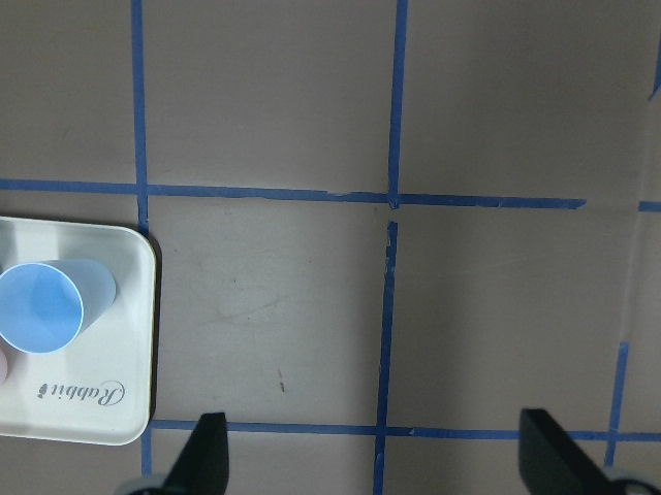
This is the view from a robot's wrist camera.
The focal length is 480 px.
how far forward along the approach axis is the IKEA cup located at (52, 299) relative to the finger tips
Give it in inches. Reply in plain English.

The approach-axis offset between the TCP and the IKEA cup located at (52, 299) is 11.2 inches.

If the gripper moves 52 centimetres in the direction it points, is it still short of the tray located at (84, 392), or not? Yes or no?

no

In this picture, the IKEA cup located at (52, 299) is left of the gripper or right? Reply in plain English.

To bring the tool in line with the IKEA cup located at (52, 299), nudge it left.

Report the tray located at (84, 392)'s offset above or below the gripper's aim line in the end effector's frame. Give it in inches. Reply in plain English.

The TCP, moving up or down in the gripper frame to center on the tray located at (84, 392), needs to go 4.9 inches down.

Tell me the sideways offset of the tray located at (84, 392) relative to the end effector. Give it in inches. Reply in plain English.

The lateral shift required before the jaws line up with the tray located at (84, 392) is 10.5 inches to the left.

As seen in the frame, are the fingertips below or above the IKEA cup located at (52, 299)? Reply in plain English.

The fingertips appear below the IKEA cup located at (52, 299) in the frame.

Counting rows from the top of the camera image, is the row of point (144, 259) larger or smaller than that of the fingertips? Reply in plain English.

The row number is smaller for point (144, 259).

